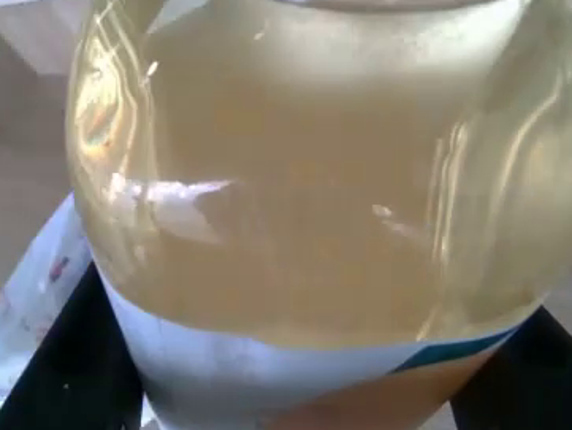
camera to the point at 46,154 distance pls
(1) 27.4 inches
(2) 58.2 inches
Answer: (1)
how much farther is the point at 35,127 compared to the point at 48,284
(1) 17.7 inches
(2) 9.0 inches
Answer: (2)
Distance of the point at 38,227 from the lens?
(1) 10.6 inches
(2) 24.2 inches
(3) 36.5 inches
(4) 16.0 inches
Answer: (2)
Please compute the straight-line distance between the point at 48,284 and the point at 35,127.
(1) 13.1 inches
(2) 22.3 inches
Answer: (1)
Between the point at 38,227 and the point at 46,154, how far is it?
(1) 3.2 inches
(2) 8.5 inches
(3) 5.2 inches
Answer: (3)
